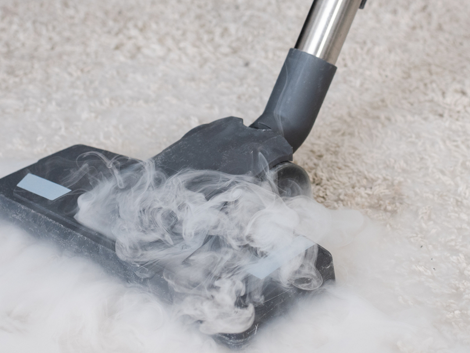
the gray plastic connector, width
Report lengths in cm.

Just about 3.9 cm.

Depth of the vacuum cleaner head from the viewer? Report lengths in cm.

Roughly 87.9 cm from the viewpoint.

